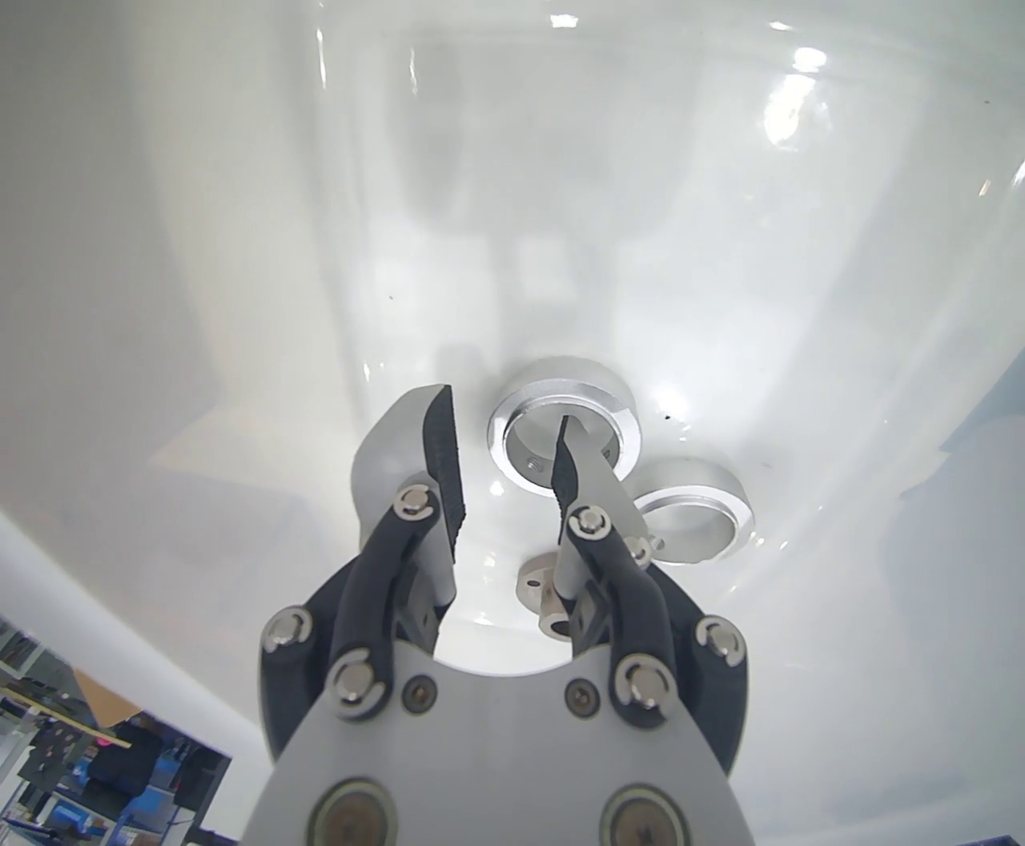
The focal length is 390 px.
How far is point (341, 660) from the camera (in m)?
0.061
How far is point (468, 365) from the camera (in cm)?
13.0
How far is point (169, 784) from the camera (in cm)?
349.9
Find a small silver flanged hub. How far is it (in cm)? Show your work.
Position in the image: (553, 388)
Endpoints: (488, 442), (635, 406)
Apparent size = √((635 − 488)² + (442 − 406)²) = 151 px
Physical size ≈ 5.0 cm
Distance from the camera = focal length × physical size / apparent size = 390 × 5.0 / 151 = 12.9 cm
